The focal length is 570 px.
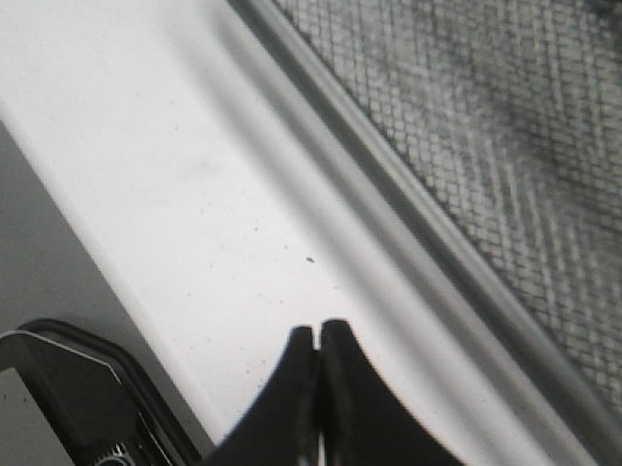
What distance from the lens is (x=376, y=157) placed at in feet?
0.688

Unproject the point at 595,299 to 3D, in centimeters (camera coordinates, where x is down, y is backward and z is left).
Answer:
(2.2, -19.3, -9.5)

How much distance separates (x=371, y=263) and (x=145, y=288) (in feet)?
0.265

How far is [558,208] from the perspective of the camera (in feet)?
0.653

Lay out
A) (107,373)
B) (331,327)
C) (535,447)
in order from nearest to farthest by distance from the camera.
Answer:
1. (331,327)
2. (535,447)
3. (107,373)

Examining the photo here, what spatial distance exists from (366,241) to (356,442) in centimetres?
13.5

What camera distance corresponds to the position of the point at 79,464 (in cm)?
72.0

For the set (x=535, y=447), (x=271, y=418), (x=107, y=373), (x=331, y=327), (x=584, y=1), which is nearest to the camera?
(x=271, y=418)

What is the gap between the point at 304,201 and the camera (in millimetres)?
208

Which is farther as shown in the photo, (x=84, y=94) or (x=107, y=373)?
(x=107, y=373)

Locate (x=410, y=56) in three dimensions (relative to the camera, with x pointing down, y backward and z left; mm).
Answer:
(-65, -209, -37)

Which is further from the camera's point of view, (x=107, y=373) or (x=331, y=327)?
(x=107, y=373)

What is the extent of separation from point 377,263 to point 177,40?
4.67 inches

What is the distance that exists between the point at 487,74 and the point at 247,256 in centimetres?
10.9

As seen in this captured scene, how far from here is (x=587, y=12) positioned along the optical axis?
0.209 meters

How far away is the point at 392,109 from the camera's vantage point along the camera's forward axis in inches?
8.17

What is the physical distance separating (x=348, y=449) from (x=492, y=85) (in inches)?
6.58

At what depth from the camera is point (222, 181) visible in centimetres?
21.1

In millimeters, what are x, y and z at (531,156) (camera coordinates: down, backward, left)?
(-27, -202, -78)

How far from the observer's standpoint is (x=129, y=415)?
82.7cm

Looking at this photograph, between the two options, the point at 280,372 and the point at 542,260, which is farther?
the point at 542,260

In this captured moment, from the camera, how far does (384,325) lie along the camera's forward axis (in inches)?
7.82

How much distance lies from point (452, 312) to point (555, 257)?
0.129 feet
